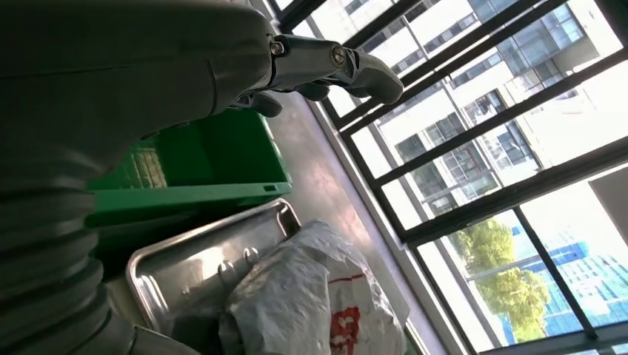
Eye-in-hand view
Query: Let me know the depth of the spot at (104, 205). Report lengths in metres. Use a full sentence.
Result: The range from the camera to the spot at (104, 205) is 0.203 m.
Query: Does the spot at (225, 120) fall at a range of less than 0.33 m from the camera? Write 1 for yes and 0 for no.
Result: 0
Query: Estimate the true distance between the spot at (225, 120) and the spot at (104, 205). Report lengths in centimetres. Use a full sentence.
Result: In the real scene, the spot at (225, 120) and the spot at (104, 205) are separated by 25.3 cm, point to point.
